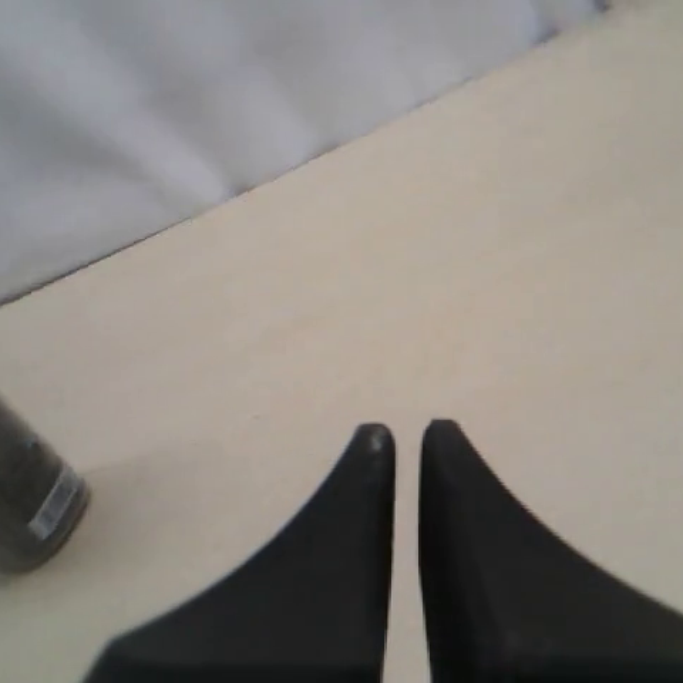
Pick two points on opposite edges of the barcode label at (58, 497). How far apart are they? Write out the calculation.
Actual span ≈ 4.2 cm
Edges: (36, 535), (75, 472)
Span in the image = √((75 − 36)² + (535 − 472)²) = 74 px
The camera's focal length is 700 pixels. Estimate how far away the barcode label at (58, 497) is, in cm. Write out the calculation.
Distance from the camera = focal length × actual span / span in the image = 700 × 4.2 / 74 = 39.7 cm
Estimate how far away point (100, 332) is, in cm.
58.1
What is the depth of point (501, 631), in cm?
5.8
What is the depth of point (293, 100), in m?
0.624
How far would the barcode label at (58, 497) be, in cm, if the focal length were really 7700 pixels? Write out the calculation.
Distance from the camera = focal length × actual span / span in the image = 7700 × 4.2 / 74 = 437.0 cm
